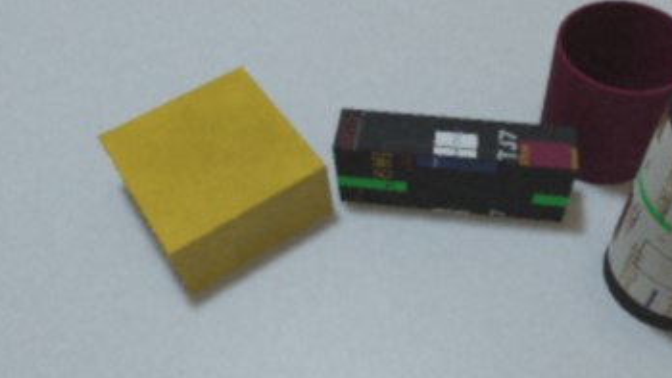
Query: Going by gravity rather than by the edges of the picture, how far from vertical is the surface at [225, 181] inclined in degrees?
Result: 90
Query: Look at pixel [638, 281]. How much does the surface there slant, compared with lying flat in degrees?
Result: 90
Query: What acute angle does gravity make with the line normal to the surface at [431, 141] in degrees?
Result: 0
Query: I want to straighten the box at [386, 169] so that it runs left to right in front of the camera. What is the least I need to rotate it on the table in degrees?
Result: 10
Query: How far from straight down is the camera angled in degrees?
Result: 36
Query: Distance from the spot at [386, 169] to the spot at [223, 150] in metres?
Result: 0.09
